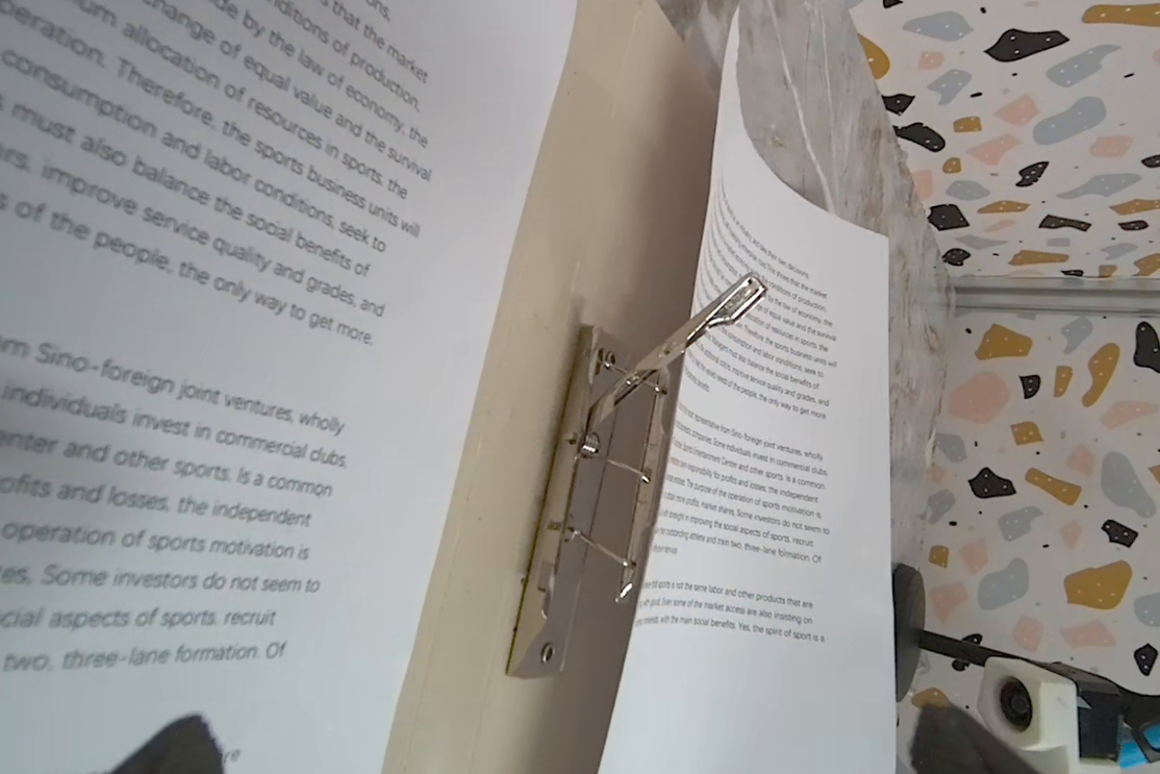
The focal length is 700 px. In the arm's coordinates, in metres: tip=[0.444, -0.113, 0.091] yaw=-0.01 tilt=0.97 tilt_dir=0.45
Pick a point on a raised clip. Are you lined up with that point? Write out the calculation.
Raised clip: at (622, 481)
Where the gripper would land, going straight down: (257, 605)
Offset right in the image ≈ 0.117 m
Offset up in the image ≈ 0.001 m
Image right, in the arm's axes = (cos(yaw), sin(yaw)) = (cos(-0.01), sin(-0.01)) = (1.000, -0.010)
Image up, in the arm's axes = (-sin(yaw), cos(yaw)) = (0.010, 1.000)
Move = offset right * image right + offset up * image up = 0.117 * (1.000, -0.010) + 0.001 * (0.010, 1.000) = (0.117, 0.000) m
New position = tip + move = (0.444, -0.113) + (0.117, 0.000) = (0.561, -0.113) m
Distance to move = sqrt(0.117^2 + 0.000^2) = 0.117 m
Lined up (within 0.02 m)? 0.117 >= 0.02, so no
